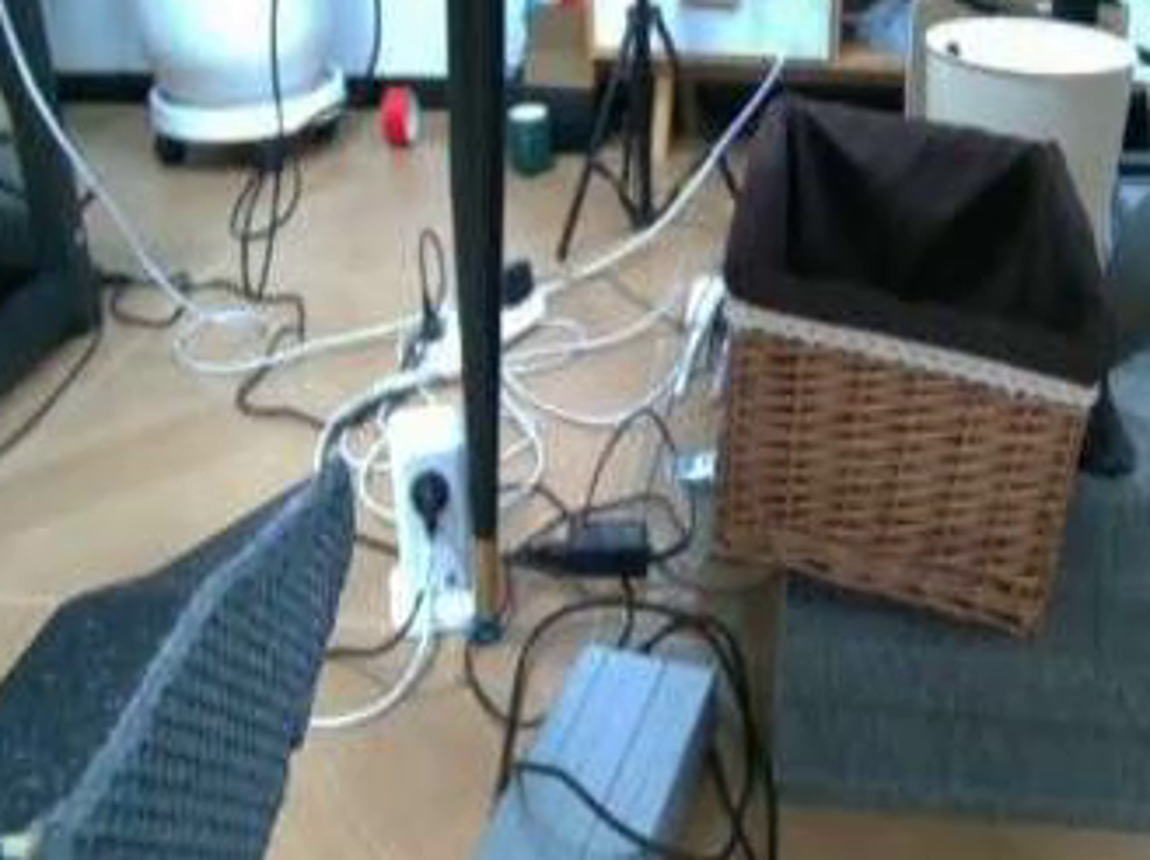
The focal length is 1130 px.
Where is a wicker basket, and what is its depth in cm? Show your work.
Location: (896, 470)
Edges: (723, 427), (1069, 513)
Span in pixels = √((1069 − 723)² + (513 − 427)²) = 357 px
Real span ≈ 29.6 cm
Distance = focal length × real span ÷ span in pixels = 1130 × 29.6 ÷ 357 = 93.7 cm
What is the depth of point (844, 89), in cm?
234.0
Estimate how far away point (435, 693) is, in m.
1.123
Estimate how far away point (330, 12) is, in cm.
243.1
